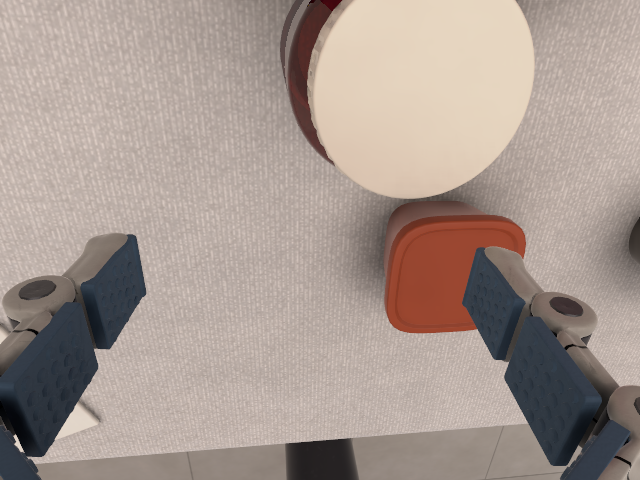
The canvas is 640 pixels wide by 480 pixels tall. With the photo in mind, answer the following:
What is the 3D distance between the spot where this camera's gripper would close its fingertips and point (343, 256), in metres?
0.19

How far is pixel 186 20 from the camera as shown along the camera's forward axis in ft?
0.79

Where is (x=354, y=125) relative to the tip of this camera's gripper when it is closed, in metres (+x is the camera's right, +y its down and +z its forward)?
(0.015, -0.046, -0.004)

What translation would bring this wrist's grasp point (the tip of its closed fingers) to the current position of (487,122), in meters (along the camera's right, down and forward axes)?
(0.059, -0.048, 0.001)

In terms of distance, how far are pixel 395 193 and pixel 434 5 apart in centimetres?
5.8

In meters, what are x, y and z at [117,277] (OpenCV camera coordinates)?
(-0.057, 0.011, 0.121)

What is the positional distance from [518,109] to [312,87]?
0.223 ft

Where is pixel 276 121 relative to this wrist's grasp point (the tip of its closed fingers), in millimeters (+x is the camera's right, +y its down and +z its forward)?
(-24, -85, 132)

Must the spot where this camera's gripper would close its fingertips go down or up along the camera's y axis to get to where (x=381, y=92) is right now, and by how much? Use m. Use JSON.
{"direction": "up", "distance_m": 0.055}

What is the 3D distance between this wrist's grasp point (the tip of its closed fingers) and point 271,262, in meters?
0.19

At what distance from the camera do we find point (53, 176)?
274mm

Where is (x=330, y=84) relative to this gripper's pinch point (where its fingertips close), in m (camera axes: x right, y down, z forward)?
(0.007, -0.056, -0.011)

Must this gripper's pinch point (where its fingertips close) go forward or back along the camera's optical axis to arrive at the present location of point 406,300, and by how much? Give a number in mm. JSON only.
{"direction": "forward", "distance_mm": 146}

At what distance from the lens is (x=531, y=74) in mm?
134

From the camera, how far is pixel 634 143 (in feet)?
1.01

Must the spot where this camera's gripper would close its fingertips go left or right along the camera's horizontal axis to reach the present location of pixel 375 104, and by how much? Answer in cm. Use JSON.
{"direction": "right", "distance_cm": 2.1}

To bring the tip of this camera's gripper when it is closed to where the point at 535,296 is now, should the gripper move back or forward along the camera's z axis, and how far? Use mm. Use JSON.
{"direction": "back", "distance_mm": 25}

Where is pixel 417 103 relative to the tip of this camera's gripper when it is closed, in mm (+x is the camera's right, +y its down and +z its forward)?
(35, -53, -5)

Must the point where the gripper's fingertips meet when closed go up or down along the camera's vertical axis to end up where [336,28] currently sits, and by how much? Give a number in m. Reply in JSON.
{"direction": "up", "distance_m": 0.070}

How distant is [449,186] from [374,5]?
6.4 centimetres
